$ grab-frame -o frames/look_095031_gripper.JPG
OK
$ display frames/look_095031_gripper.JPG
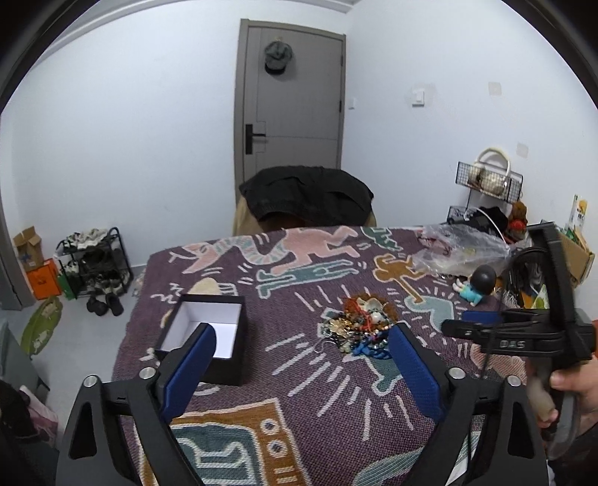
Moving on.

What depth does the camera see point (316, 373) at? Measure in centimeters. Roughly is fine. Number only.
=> 28
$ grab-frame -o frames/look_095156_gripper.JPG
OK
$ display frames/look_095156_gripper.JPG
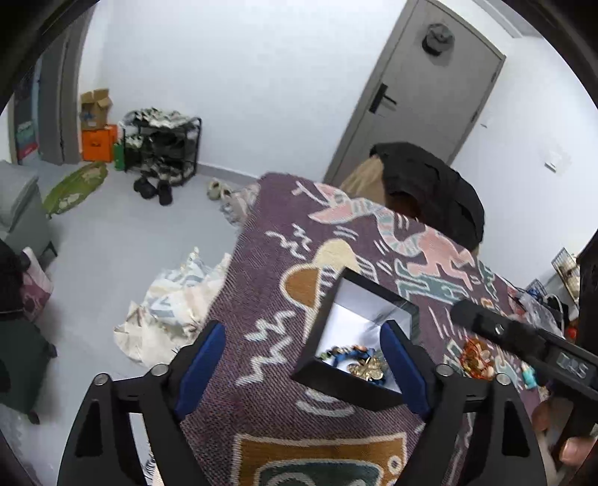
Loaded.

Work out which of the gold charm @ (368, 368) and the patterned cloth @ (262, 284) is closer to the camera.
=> gold charm
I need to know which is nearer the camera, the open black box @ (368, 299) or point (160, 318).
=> open black box @ (368, 299)
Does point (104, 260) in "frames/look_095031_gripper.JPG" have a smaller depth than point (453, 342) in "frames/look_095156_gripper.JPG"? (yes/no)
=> No.
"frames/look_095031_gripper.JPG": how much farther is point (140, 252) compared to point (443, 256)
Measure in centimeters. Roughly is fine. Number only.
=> 109
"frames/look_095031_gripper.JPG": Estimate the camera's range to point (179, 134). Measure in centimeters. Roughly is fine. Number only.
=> 131
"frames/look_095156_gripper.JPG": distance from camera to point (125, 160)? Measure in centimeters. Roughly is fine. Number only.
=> 137
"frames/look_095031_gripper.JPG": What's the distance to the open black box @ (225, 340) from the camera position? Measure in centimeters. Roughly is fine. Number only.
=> 32
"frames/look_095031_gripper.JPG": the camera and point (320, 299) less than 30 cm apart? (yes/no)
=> No.
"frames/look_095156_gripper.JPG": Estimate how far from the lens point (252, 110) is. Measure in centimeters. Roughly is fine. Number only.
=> 133
